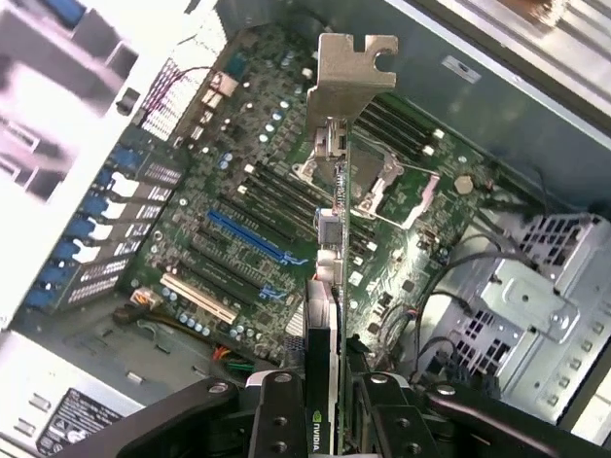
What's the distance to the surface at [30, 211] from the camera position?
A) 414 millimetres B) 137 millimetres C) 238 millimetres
A
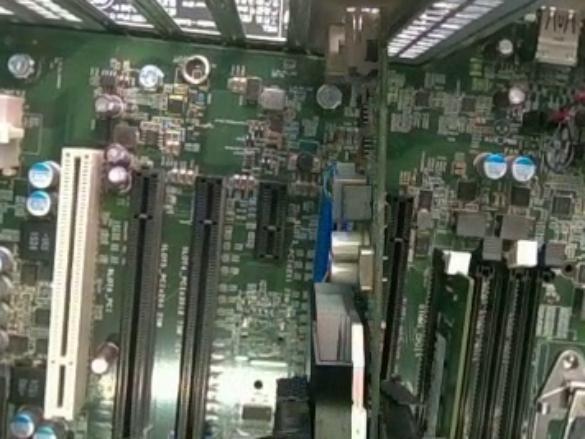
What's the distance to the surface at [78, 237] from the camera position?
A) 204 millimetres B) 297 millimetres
A
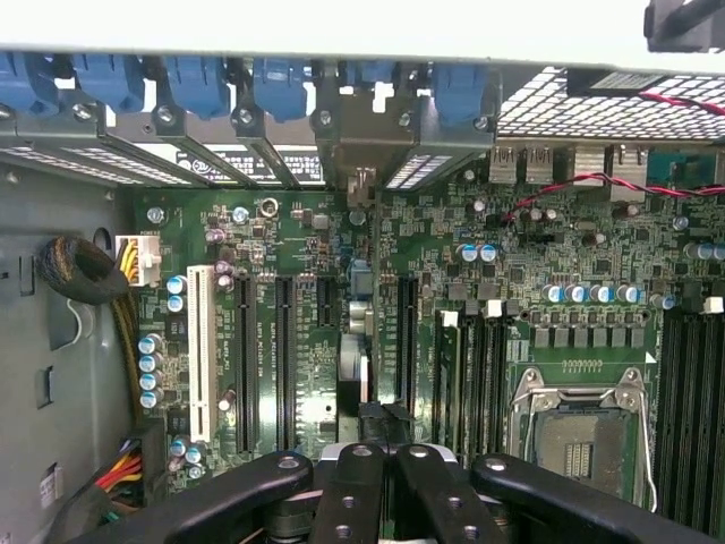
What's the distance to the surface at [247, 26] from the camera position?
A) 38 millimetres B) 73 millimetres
B
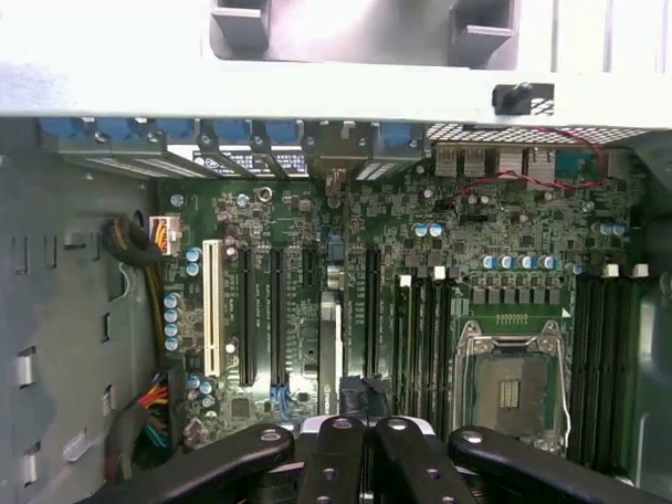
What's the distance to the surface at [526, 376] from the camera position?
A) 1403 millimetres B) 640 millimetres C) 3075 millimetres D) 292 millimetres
D
